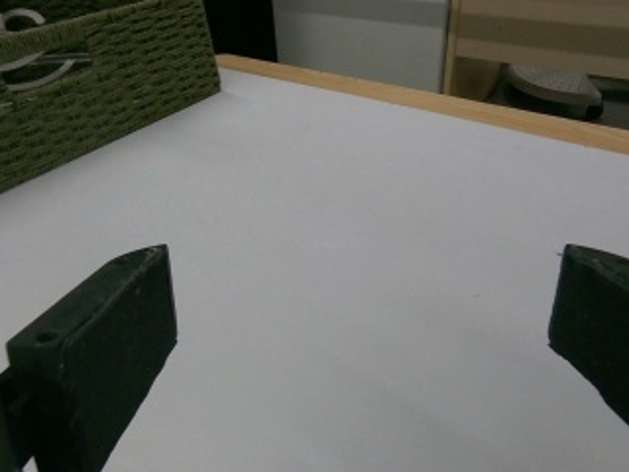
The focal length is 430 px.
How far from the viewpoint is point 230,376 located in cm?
23.0

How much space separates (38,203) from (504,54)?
1.386 metres

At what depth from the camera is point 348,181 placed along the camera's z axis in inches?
14.36

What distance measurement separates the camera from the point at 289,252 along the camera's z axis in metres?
0.302

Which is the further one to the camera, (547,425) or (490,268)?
(490,268)

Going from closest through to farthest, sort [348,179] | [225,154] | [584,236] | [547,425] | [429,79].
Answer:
[547,425]
[584,236]
[348,179]
[225,154]
[429,79]

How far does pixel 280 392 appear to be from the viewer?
0.720 feet

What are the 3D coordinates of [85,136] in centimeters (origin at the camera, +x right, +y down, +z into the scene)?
(-23.3, -10.1, 43.9)

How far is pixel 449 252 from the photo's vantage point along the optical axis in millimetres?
288

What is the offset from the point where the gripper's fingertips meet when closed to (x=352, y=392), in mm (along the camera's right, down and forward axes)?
(8, 73, 103)

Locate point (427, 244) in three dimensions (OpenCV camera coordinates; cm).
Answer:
(7.9, 0.6, 29.5)

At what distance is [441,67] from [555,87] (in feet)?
1.780

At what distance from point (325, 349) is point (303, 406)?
0.035 meters

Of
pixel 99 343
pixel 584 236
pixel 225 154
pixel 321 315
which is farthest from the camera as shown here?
pixel 225 154

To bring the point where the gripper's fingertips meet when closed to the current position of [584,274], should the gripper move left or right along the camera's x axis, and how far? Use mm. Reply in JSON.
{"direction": "right", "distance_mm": 44}

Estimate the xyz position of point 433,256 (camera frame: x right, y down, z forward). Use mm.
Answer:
(80, 14, 286)

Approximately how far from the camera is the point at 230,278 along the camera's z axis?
0.288 m

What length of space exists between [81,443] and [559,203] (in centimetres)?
34.0

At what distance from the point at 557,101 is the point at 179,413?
1867 millimetres

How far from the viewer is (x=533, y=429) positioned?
0.629 feet

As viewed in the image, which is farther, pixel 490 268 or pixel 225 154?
pixel 225 154

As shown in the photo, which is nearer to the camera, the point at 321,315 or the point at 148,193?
the point at 321,315

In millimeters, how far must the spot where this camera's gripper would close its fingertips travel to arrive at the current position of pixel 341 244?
192

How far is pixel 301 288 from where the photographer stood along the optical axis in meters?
0.275

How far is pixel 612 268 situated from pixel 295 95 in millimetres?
480

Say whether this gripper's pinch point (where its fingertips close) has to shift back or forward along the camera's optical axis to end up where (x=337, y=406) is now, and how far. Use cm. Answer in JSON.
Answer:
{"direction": "forward", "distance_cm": 9.9}

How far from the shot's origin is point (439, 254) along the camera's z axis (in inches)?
11.32
